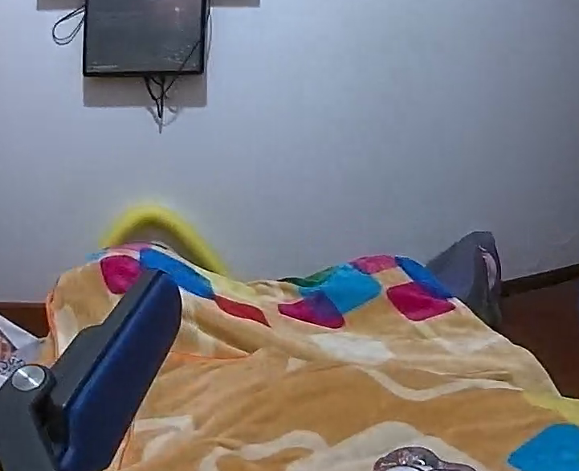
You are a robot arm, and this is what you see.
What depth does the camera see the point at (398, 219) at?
~6.0 ft.

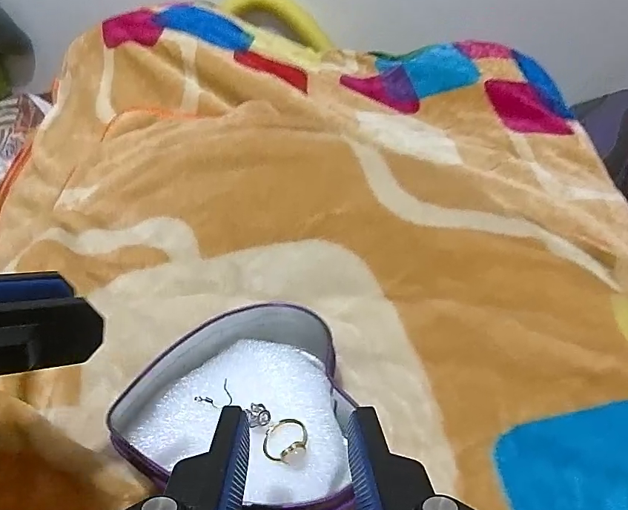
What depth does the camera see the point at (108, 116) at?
~1.7 ft.

